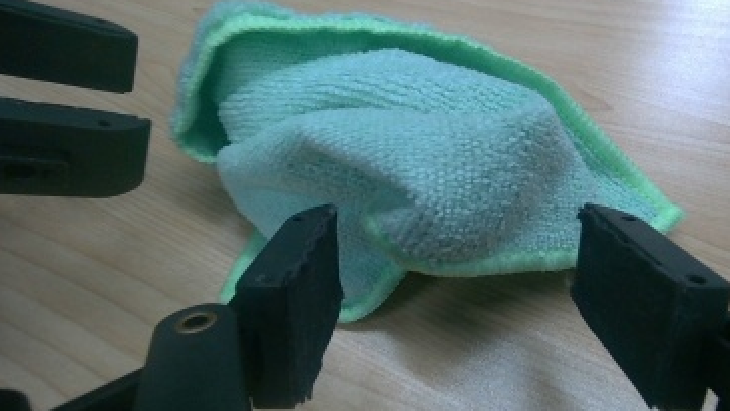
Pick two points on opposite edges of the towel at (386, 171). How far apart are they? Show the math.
Real span: about 16.8 cm
Opposite edges: (181, 146), (679, 208)
Span in the image = sqrt((679 - 181)^2 + (208 - 146)^2) = 502 px
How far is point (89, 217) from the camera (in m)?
0.176
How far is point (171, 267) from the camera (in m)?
0.159
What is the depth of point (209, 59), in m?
0.119
